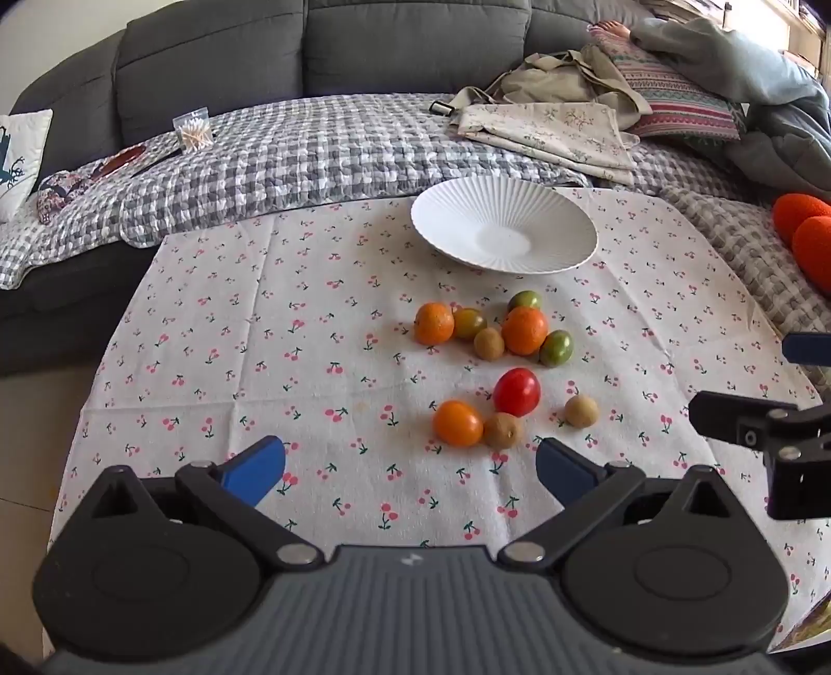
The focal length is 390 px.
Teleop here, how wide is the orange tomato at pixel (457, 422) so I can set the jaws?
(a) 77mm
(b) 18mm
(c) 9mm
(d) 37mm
(d)

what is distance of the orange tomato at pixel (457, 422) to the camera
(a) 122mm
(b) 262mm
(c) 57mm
(b)

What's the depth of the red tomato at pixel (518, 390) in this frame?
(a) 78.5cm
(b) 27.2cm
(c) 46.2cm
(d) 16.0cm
(b)

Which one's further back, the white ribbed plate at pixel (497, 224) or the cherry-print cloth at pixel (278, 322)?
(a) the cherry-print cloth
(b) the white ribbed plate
(b)

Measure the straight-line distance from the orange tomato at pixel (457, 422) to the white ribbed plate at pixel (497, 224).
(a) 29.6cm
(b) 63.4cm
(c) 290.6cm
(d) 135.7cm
(a)

